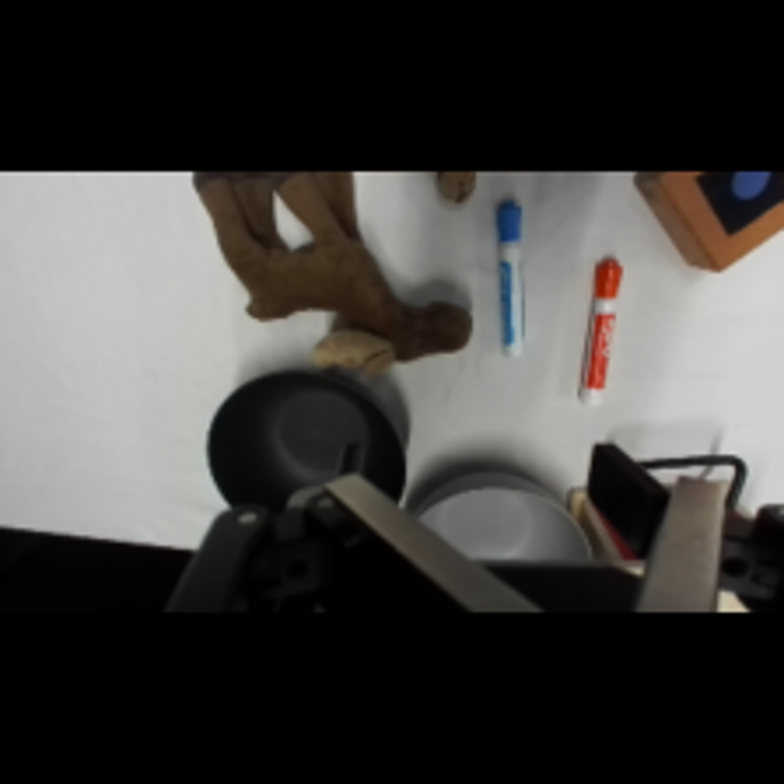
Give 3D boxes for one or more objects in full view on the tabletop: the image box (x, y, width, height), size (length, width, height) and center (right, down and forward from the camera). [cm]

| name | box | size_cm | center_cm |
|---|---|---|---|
| brown stuffed animal | [196, 172, 276, 202] | [22.1, 12.1, 5.7] | [-5.4, -9.5, 33.8] |
| red marker | [581, 259, 42, 147] | [11.8, 2.0, 1.8] | [17.3, -4.8, 35.5] |

